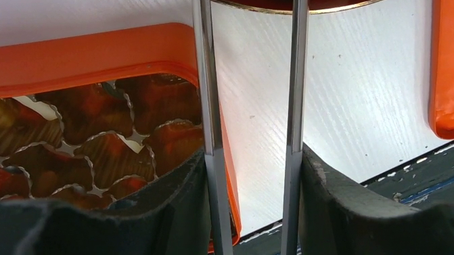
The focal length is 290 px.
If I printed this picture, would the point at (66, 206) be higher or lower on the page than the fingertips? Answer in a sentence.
In the picture, the point at (66, 206) appears lower than the fingertips.

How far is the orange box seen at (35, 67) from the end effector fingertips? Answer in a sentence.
The orange box seen at (35, 67) is 126 mm away.

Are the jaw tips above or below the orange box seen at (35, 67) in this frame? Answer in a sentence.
In the frame, the jaw tips are below the orange box seen at (35, 67).

